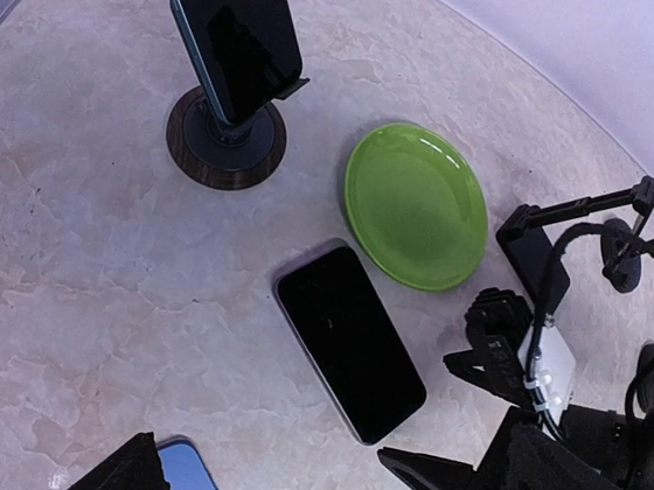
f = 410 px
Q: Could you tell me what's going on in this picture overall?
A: A pale, marbled surface holds a green plate, a dark phone-like slab lying flat, and another phone-like device propped on a round stand. Black robotic parts with a cable reach in from the right, and the corner of a blue object peeks in at the bottom.
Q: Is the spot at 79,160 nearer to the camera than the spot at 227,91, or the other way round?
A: The spot at 227,91.
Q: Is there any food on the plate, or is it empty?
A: The plate is empty.
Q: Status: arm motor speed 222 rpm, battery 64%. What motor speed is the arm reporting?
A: The arm is reporting a motor speed of 222 rpm.
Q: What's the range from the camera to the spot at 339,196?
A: Estimated at 334mm.
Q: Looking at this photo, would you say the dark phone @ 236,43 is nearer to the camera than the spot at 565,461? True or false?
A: false
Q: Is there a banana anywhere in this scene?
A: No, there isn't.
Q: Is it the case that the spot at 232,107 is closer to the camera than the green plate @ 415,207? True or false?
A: true
